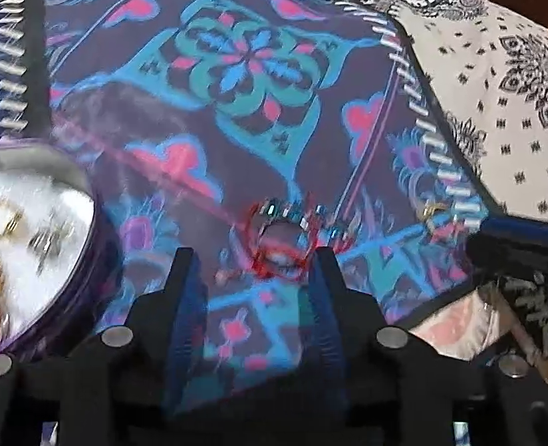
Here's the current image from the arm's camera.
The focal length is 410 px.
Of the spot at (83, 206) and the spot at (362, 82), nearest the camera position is the spot at (83, 206).
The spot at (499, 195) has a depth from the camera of 0.199 m.
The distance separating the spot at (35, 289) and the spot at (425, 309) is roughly 0.148 m.
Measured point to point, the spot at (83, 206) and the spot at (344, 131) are 0.120 m apart.
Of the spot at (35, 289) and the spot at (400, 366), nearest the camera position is the spot at (400, 366).
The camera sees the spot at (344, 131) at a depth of 0.186 m.
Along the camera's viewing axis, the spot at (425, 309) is 0.164 m out.
